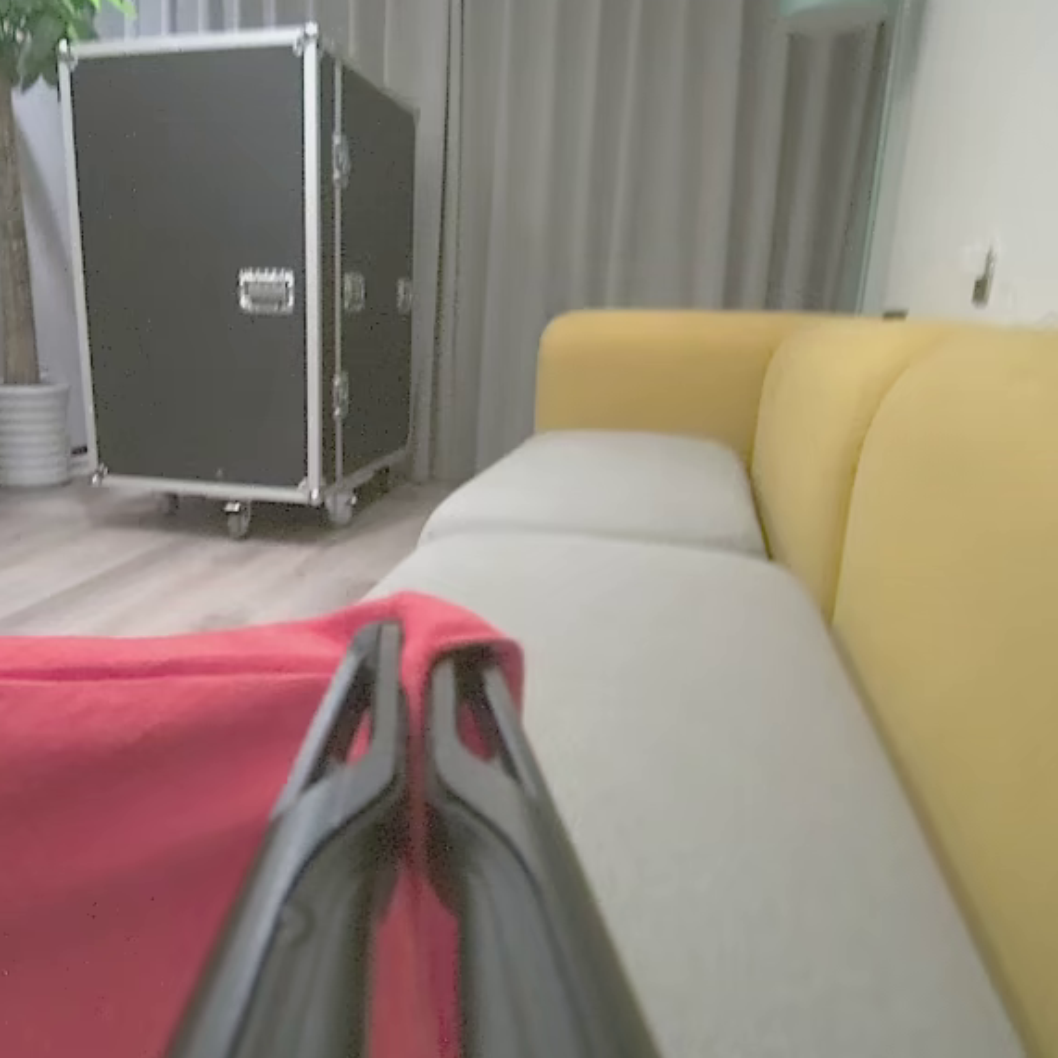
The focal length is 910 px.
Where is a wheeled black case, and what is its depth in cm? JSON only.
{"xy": [236, 134], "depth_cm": 226.8}
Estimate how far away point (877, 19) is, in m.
2.432
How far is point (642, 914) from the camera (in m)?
0.490
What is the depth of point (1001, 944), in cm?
54.1
